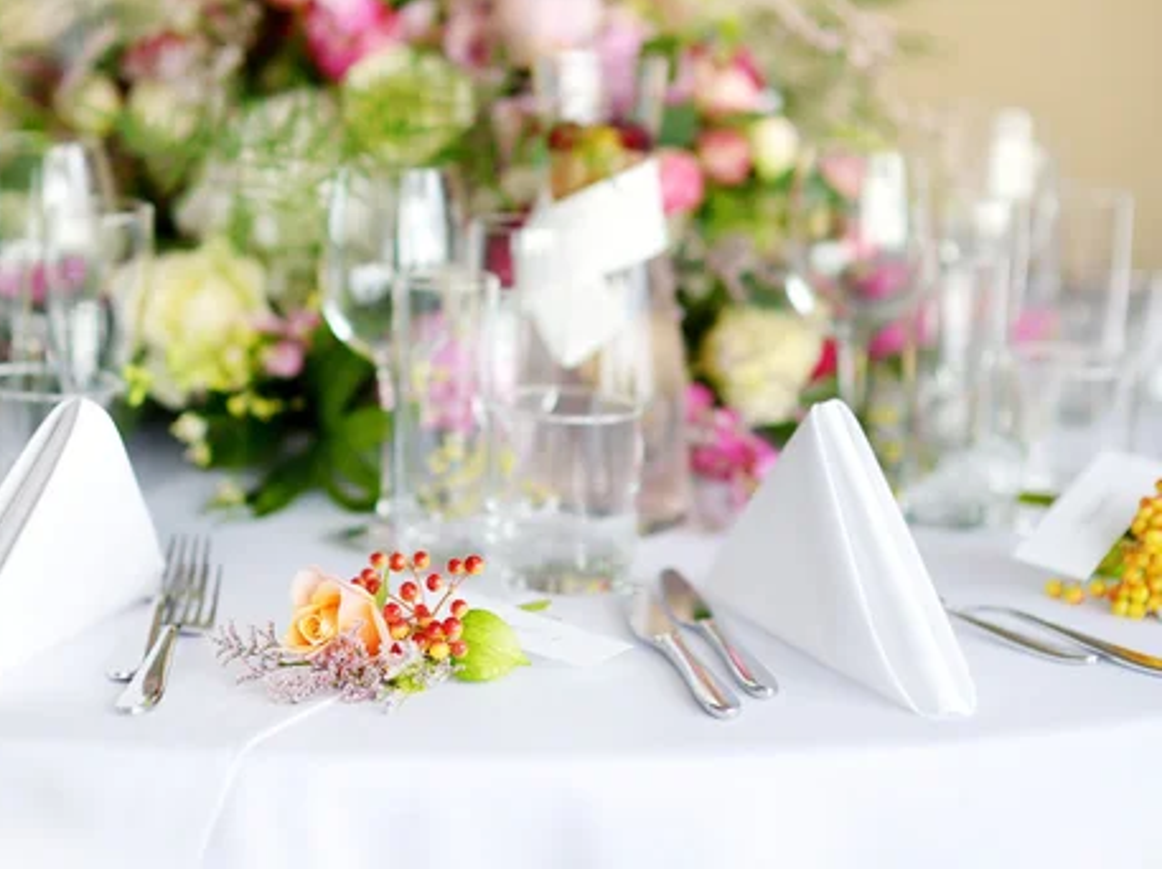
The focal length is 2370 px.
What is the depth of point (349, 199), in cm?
144.0
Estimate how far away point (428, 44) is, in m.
1.760
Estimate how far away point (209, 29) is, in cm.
181.5
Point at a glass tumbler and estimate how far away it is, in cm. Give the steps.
Location: (441, 407)
Edge pixels: (438, 550), (443, 270)
Span in the image = sqrt((443 - 438)^2 + (550 - 270)^2) = 280 px
Real span: about 16.3 cm
Depth = focal length * real span / span in the image = 2370 * 16.3 / 280 = 138.0 cm
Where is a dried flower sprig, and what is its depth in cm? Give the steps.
Location: (375, 636)
Edge pixels: (219, 654), (504, 621)
Span in the image = sqrt((504 - 219)^2 + (654 - 621)^2) = 287 px
Real span: about 13.7 cm
Depth = focal length * real span / span in the image = 2370 * 13.7 / 287 = 113.1 cm
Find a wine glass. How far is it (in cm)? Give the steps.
Location: (377, 260)
Edge pixels: (369, 534), (390, 171)
Span in the image = sqrt((390 - 369)^2 + (534 - 171)^2) = 364 px
Real span: about 22.1 cm
Depth = focal length * real span / span in the image = 2370 * 22.1 / 364 = 143.9 cm
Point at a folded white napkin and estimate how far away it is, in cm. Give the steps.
Location: (842, 570)
Edge pixels: (776, 463), (934, 715)
Span in the image = sqrt((934 - 776)^2 + (715 - 463)^2) = 297 px
Real span: about 14.8 cm
Depth = focal length * real span / span in the image = 2370 * 14.8 / 297 = 118.1 cm
